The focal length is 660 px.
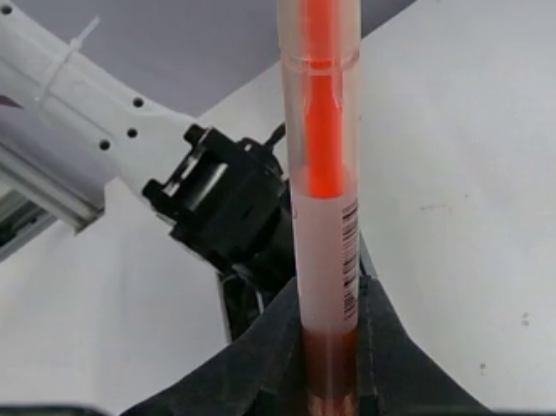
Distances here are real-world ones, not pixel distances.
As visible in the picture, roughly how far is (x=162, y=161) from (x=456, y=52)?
29.7 cm

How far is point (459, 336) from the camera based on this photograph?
42.4 centimetres

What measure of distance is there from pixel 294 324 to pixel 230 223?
1.118 feet

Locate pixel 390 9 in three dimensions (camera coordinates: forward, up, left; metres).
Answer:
(0.728, 0.223, -0.126)

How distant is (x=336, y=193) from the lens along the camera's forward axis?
0.09 meters

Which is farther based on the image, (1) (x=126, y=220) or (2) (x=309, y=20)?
(1) (x=126, y=220)

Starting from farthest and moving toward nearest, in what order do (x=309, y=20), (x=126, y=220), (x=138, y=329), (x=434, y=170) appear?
1. (x=126, y=220)
2. (x=138, y=329)
3. (x=434, y=170)
4. (x=309, y=20)

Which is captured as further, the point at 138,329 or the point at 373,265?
the point at 138,329

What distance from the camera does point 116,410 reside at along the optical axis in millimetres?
596

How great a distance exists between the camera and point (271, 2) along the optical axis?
2.314 ft

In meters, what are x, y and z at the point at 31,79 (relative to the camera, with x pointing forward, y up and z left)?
(0.444, 0.082, 0.157)

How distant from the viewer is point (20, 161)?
757 mm

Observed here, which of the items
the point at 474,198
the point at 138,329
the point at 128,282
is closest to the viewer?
the point at 474,198

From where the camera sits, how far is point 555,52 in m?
0.51

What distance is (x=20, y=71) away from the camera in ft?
1.45

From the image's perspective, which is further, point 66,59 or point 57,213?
point 57,213

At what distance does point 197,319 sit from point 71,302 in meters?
0.21

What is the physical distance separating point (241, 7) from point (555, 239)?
0.43m

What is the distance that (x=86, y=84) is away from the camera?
44.8cm

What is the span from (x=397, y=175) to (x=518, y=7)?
0.19m

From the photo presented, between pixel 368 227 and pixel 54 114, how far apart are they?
0.808 feet

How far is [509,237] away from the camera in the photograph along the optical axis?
0.44 meters

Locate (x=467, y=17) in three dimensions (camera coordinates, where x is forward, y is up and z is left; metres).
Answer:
(0.606, 0.180, -0.179)
